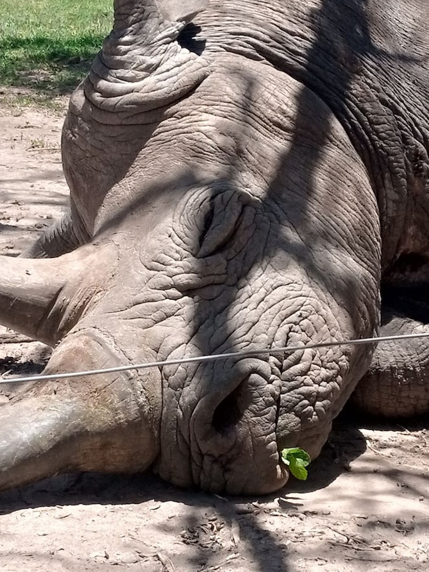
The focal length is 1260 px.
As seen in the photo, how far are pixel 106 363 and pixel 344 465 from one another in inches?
44.2

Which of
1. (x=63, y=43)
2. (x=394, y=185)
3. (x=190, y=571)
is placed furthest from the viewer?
(x=63, y=43)

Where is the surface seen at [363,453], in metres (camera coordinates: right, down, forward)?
(0.54, 0.61, 4.57)

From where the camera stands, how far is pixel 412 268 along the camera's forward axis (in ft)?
17.3

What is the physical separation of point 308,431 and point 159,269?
69 cm

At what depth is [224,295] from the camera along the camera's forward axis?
3.95m

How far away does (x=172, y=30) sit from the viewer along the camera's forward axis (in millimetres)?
4716

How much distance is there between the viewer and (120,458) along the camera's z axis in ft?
12.5

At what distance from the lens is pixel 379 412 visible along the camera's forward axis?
4.83m

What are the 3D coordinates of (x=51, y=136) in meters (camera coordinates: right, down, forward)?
(-1.26, -1.16, 9.86)

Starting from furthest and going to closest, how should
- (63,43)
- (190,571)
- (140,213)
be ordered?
(63,43) → (140,213) → (190,571)

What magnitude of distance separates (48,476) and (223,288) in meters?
0.80

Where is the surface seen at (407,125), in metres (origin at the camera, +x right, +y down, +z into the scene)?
(0.77, -0.64, 5.00)

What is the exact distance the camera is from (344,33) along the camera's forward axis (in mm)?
5031

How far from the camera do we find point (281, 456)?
155 inches

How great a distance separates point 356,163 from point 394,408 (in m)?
0.95

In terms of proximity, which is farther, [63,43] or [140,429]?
[63,43]

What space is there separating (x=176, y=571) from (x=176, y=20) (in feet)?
7.01

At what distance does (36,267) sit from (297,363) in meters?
0.93

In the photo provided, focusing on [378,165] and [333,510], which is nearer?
[333,510]

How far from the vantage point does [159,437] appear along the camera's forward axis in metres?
3.84

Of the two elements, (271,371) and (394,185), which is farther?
(394,185)

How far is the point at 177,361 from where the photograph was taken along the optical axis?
11.6 feet
